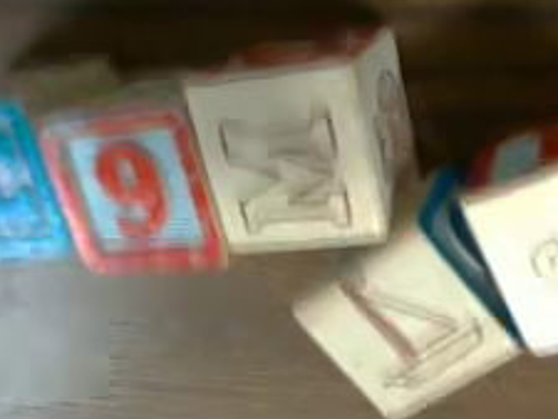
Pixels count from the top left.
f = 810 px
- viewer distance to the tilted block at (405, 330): 5 inches.
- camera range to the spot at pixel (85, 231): 6 inches.
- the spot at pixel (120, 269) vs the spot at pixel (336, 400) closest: The spot at pixel (120, 269).
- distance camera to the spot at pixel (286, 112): 5 inches.
